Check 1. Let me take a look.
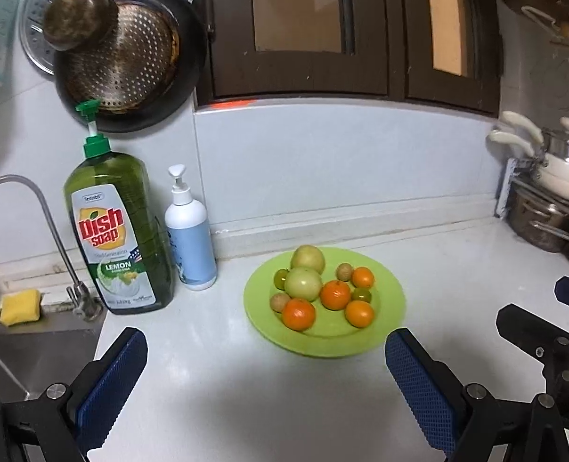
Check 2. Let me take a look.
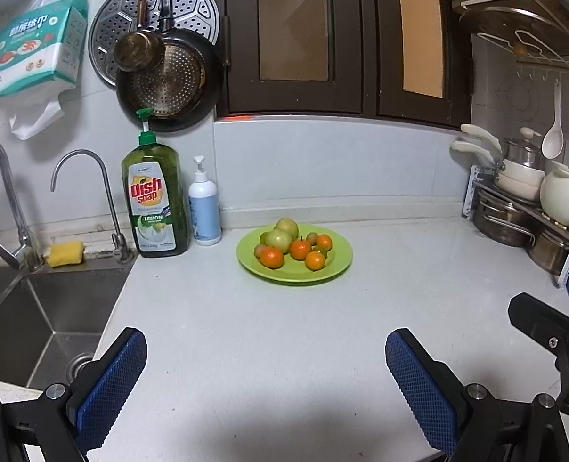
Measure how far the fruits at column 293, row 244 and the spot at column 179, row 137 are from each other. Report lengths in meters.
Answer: 0.336
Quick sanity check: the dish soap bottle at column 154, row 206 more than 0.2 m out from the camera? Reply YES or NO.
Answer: YES
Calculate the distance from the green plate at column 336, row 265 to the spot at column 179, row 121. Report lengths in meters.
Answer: 0.425
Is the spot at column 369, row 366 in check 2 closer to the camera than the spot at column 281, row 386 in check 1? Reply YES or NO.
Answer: NO
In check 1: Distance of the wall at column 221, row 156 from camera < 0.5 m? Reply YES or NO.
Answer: YES
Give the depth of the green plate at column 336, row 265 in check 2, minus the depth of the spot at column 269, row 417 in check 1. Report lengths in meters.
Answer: 0.268
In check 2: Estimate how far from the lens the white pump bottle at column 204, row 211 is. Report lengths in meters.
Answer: 0.562
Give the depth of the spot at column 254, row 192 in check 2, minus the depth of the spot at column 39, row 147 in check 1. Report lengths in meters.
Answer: 0.344
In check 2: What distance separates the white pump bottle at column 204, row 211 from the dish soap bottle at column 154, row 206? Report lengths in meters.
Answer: 0.102
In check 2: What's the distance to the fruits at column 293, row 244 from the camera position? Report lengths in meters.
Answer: 0.538
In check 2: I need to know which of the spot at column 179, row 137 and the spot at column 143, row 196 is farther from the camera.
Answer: spot at column 179, row 137
